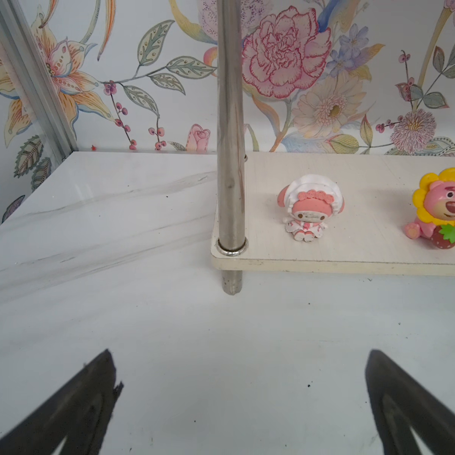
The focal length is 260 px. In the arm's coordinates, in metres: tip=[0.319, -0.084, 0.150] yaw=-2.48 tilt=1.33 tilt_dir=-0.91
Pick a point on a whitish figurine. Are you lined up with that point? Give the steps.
Whitish figurine: pixel (312, 198)
Spot straight below the gripper: (236, 452)
Offset right in the picture ≈ 0.060 m
Offset up in the picture ≈ 0.139 m
Picture right, in the arm's axes = (cos(yaw), sin(yaw)) = (cos(-2.48), sin(-2.48)) = (-0.789, -0.614)
Picture up, in the arm's axes = (-sin(yaw), cos(yaw)) = (0.614, -0.789)
Move = offset right × picture right + offset up × picture up = 0.060 × (-0.789, -0.614) + 0.139 × (0.614, -0.789) = (0.038, -0.147) m
Goal = tip + move = (0.319, -0.084) + (0.038, -0.147) = (0.357, -0.231) m
Length of the move = √(0.038² + (-0.147)²) = 0.152 m
Lined up (within 0.02 m)? 0.152 ≥ 0.02, so no
